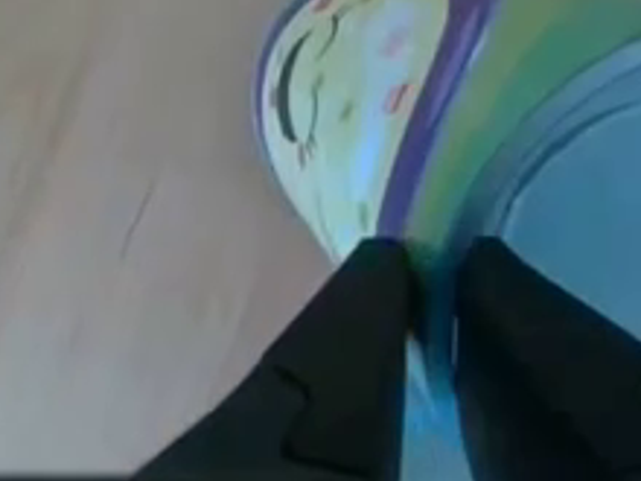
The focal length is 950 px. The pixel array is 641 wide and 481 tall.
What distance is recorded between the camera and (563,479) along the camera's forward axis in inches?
2.92

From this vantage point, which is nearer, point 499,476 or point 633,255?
point 499,476

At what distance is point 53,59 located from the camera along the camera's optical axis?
192 millimetres

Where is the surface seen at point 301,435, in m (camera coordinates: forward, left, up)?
(0.065, 0.001, -0.013)

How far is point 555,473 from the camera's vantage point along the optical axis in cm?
7.6

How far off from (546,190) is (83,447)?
12.4 cm

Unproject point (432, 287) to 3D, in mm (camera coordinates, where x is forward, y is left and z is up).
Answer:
(102, -12, -5)

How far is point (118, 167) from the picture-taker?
19.5 centimetres

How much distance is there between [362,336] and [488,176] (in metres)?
0.029

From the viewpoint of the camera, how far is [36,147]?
0.195 m

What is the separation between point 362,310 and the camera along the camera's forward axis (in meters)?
0.088

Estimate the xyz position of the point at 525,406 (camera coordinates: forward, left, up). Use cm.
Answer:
(8.0, -1.7, -1.4)

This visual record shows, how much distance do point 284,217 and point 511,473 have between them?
115mm

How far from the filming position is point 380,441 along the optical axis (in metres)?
0.067

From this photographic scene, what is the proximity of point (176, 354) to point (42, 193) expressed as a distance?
0.142 feet

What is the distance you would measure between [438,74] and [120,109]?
96 millimetres

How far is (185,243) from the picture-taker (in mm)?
197

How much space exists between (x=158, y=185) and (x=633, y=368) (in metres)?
0.135

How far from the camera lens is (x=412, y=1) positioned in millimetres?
134
